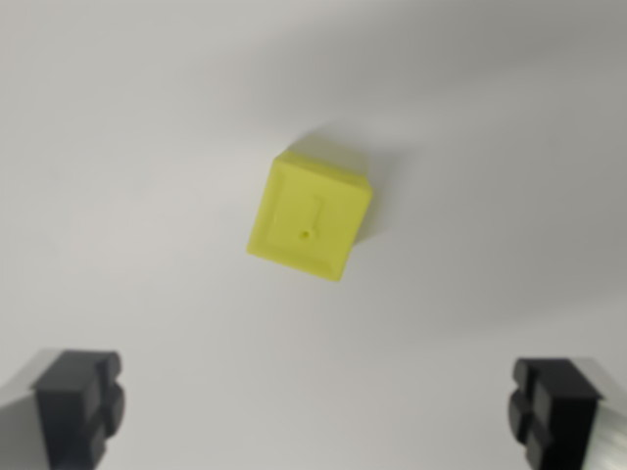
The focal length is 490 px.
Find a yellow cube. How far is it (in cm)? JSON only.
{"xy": [314, 203], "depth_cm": 25.8}
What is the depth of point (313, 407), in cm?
34.7
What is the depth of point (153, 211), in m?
0.31
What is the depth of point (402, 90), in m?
0.29
